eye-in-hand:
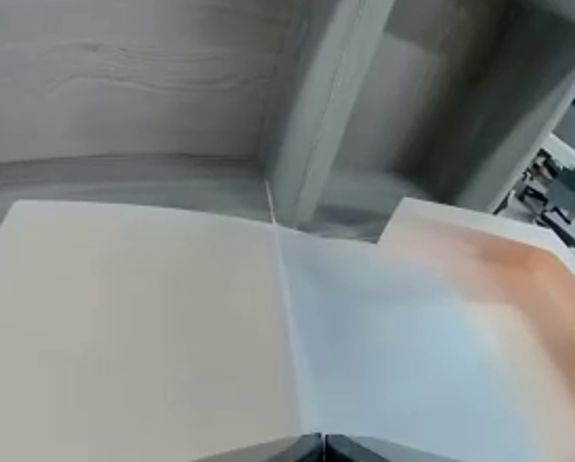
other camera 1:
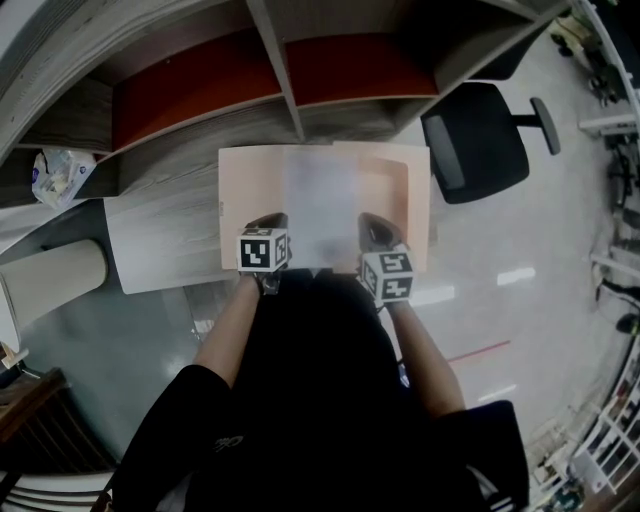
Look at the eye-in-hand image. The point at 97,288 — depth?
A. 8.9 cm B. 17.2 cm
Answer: B
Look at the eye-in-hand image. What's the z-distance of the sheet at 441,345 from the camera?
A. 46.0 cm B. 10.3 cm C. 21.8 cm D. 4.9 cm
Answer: C
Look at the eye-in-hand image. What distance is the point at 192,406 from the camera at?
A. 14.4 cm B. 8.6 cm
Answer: A
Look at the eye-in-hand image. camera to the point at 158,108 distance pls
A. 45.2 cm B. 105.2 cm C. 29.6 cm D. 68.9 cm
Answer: C
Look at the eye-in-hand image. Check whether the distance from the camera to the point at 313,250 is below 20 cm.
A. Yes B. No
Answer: B
